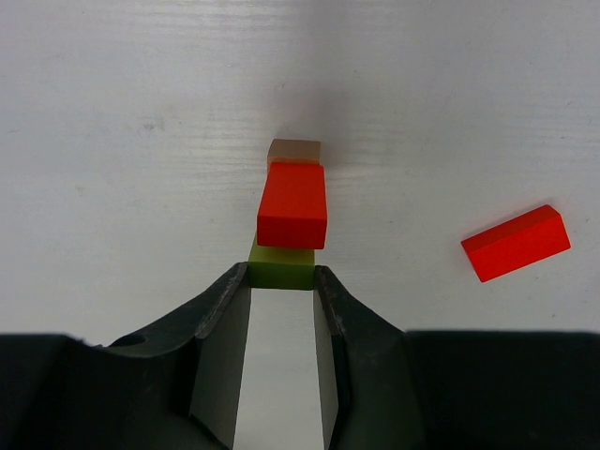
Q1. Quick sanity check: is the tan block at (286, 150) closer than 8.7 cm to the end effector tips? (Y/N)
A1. Y

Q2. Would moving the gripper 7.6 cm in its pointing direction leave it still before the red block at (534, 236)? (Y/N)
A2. N

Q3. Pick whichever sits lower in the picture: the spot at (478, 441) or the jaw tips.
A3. the spot at (478, 441)

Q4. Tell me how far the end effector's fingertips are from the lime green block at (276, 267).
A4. 1.5 cm

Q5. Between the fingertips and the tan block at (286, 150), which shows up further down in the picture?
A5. the fingertips

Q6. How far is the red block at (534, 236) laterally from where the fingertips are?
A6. right by 13.3 cm

